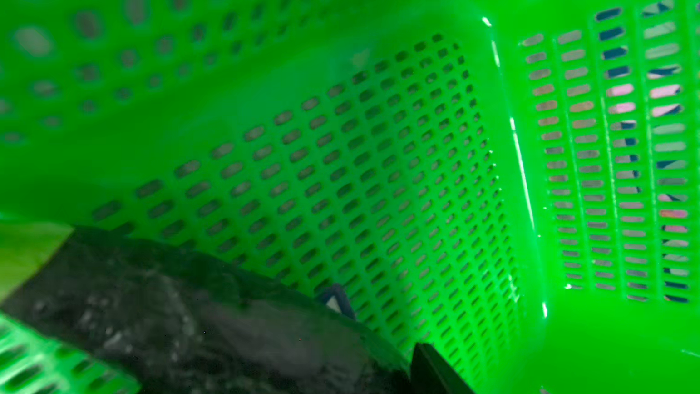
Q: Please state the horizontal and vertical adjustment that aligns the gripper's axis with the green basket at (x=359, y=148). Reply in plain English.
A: Needs 20 millimeters to the right and 46 millimeters up to point at the green basket at (x=359, y=148).
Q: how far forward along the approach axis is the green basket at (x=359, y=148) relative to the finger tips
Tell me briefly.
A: Roughly 52 millimeters.
